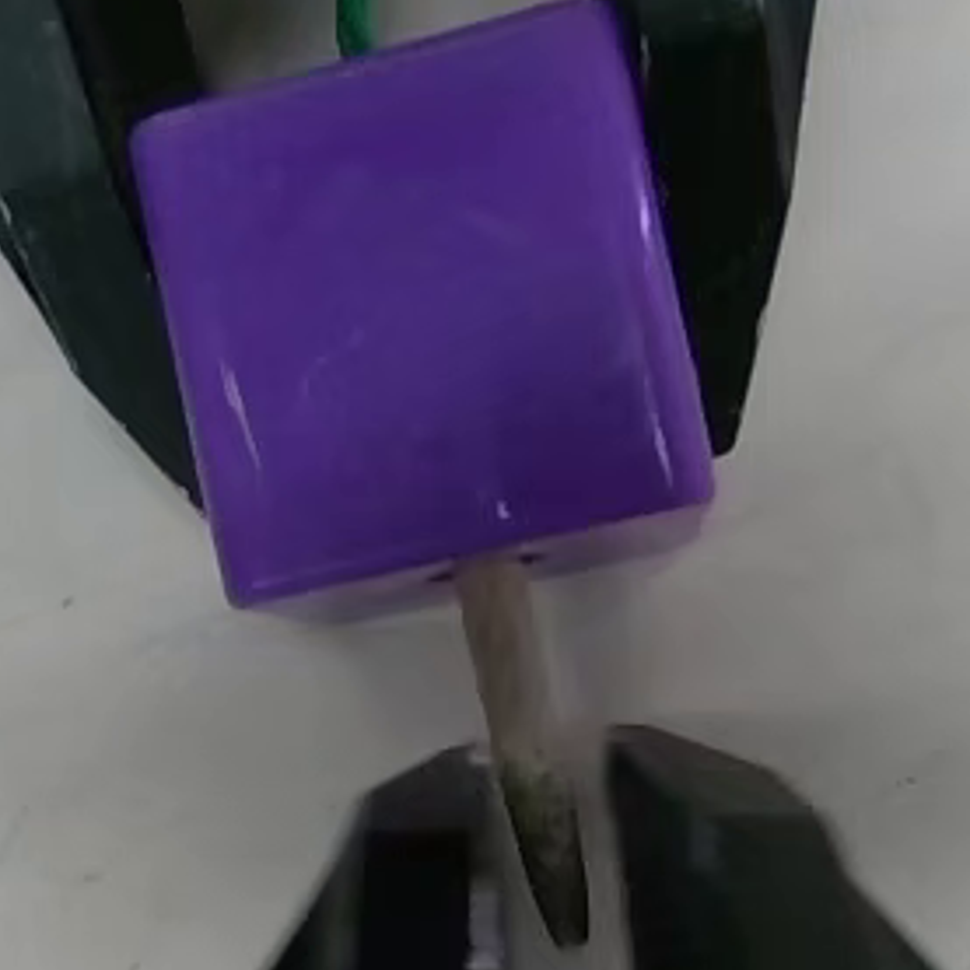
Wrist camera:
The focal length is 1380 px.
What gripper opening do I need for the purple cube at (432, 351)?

2.9cm

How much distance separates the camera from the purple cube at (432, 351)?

About 7.9cm.

